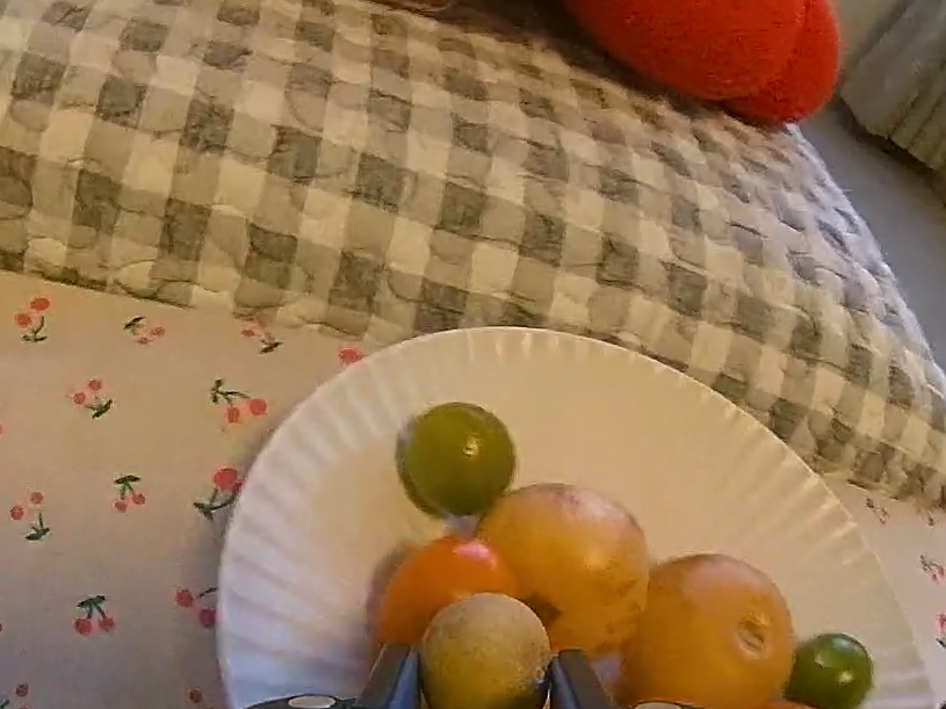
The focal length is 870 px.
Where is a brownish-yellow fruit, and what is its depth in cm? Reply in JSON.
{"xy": [576, 552], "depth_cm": 21.1}
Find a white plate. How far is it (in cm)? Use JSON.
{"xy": [596, 416], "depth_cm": 27.2}
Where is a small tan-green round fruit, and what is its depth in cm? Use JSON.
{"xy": [485, 651], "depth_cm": 14.7}
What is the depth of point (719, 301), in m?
0.323
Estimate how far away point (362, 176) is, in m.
0.275
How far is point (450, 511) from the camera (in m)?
0.229
